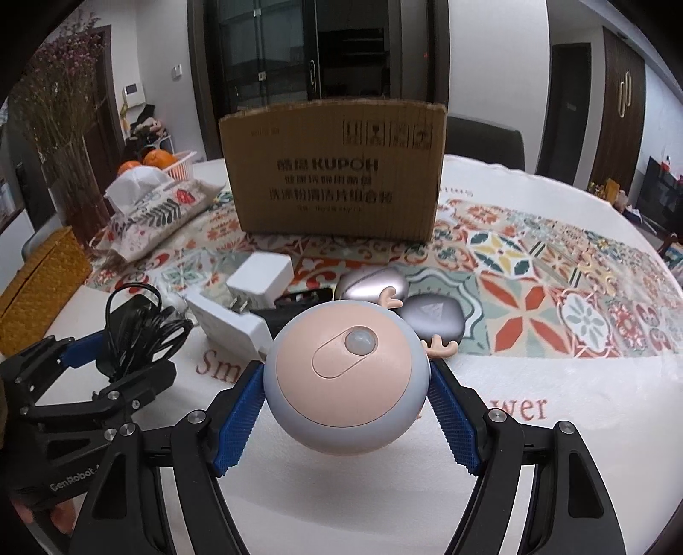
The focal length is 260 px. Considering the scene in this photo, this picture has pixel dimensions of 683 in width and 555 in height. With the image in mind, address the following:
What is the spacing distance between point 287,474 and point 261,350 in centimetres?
8.0

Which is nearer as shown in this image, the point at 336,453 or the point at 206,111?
the point at 336,453

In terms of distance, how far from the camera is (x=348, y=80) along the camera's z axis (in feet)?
8.31

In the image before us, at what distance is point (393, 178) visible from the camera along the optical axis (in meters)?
0.23

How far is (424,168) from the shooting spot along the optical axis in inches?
8.63

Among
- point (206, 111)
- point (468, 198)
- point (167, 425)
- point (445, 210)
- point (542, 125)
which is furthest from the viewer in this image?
point (206, 111)

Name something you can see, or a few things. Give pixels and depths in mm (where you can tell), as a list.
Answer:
- patterned runner (534, 273): 245 mm
- white cloth (569, 390)

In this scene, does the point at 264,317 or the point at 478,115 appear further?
the point at 478,115

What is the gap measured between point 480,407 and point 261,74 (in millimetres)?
1827

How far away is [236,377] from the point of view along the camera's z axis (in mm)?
176

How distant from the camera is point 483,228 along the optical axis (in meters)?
0.31

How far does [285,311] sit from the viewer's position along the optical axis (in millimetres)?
184

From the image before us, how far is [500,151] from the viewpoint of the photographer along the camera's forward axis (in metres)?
0.63

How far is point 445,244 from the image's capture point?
0.926ft

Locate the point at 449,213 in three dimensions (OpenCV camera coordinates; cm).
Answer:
(14.7, -11.3, 33.8)

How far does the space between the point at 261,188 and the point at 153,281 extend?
17.6 cm

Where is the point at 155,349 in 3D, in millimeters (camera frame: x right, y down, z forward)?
(-102, 29, 112)

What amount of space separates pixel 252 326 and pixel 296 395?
0.07m
